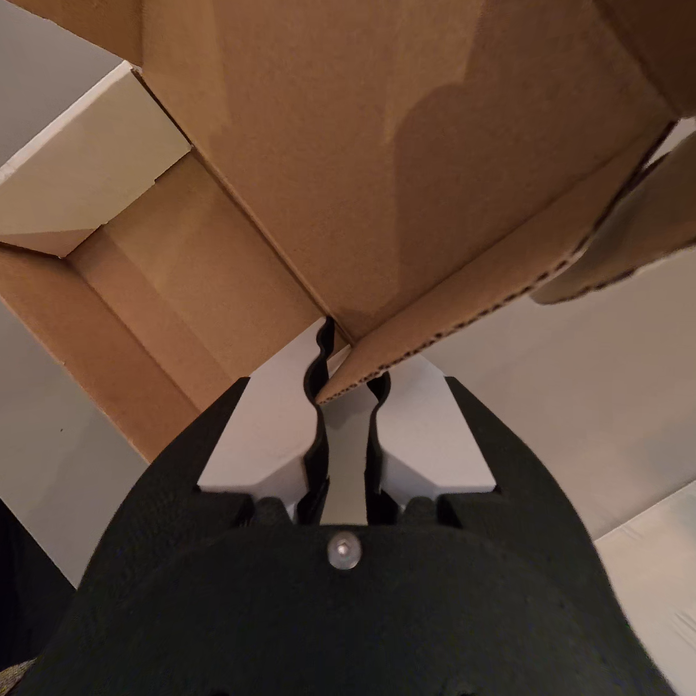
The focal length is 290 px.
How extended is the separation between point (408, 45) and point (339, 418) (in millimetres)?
164

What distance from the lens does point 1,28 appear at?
16.8 cm

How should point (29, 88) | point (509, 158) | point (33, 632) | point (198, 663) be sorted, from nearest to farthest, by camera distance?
point (198, 663) → point (509, 158) → point (29, 88) → point (33, 632)

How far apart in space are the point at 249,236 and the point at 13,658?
44.7 centimetres

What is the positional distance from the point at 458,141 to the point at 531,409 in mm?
166

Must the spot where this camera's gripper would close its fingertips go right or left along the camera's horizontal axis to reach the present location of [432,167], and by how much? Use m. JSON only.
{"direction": "right", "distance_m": 0.022}

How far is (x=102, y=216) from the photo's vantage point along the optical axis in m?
0.165

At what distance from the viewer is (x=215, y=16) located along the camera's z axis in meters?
0.094

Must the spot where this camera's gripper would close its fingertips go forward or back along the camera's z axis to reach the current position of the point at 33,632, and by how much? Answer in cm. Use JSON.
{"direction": "forward", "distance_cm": 12.0}

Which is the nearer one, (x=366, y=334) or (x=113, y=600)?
(x=113, y=600)

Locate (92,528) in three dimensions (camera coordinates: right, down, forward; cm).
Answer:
(-16.4, 11.5, 18.7)

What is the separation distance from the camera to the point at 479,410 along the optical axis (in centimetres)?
8.2

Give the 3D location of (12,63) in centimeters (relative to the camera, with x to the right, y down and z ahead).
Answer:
(-19.5, -16.5, 16.9)

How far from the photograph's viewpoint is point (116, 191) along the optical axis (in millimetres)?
159

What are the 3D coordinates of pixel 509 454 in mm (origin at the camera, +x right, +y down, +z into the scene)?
(39, 26, 70)

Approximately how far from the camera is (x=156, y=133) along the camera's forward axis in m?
0.148

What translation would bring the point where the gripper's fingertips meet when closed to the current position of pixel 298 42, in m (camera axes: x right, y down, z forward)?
(-0.015, -0.073, -0.069)

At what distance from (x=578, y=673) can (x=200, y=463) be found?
7.2 centimetres

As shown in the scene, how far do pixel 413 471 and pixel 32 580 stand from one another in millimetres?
405

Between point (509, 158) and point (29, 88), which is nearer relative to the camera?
point (509, 158)

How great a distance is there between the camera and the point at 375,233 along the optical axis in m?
0.098

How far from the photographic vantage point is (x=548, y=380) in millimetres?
181

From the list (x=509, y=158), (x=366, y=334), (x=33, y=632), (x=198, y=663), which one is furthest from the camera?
(x=33, y=632)

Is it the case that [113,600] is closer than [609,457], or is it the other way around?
[113,600]

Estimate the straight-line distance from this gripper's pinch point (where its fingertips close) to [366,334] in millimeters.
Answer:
33

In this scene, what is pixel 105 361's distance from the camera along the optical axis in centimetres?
14.1

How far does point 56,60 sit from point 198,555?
276 millimetres
